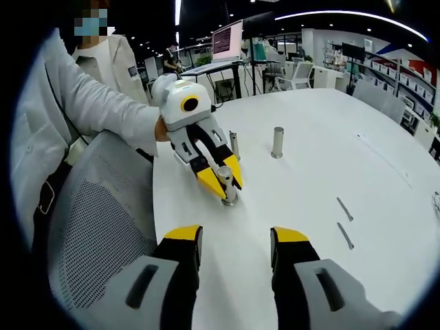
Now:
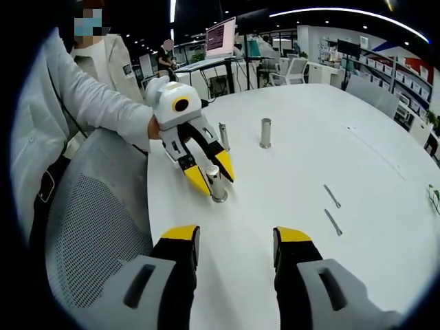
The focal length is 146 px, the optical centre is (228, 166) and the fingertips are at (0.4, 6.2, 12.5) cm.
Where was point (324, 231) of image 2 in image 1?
[336, 244]
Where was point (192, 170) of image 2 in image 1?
[206, 172]
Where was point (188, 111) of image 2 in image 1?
[197, 111]
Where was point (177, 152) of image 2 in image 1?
[187, 154]
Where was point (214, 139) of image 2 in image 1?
[222, 143]
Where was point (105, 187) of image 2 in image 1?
[108, 193]
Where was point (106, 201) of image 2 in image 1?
[110, 207]
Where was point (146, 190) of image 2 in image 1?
[152, 195]
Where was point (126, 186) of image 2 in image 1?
[131, 192]
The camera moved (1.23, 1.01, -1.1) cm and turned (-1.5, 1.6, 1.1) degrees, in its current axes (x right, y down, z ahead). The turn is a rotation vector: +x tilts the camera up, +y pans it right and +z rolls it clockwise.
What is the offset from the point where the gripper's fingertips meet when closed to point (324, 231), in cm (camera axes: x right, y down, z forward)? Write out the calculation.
Same point in image 1: (336, 244)
Lens distortion: too large to triangulate
Estimated depth ≈ 16.5 cm
Right of the camera ≈ 14.2 cm
Down from the camera ≈ 9.5 cm
From the fingertips = (right, down, depth) - fingertips = (14.2, 9.5, 16.5) - (0.4, 6.2, 12.5) = (13.8, 3.3, 4.0) cm
Between the fingers? no
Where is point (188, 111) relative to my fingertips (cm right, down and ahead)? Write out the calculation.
Same point in image 1: (197, 111)
Lens distortion: small
Corrected for the turn = (197, 111) rotated by (1.5, -1.6, -1.1) degrees = (191, 107)
Disparity in y = 107 - 111 = -4 px, too small to triangulate
Estimated depth ≈ 21.4 cm
Right of the camera ≈ -6.5 cm
Down from the camera ≈ -8.8 cm
From the fingertips = (right, down, depth) - fingertips = (-6.5, -8.8, 21.4) - (0.4, 6.2, 12.5) = (-6.9, -15.0, 8.9) cm
Between the fingers? no
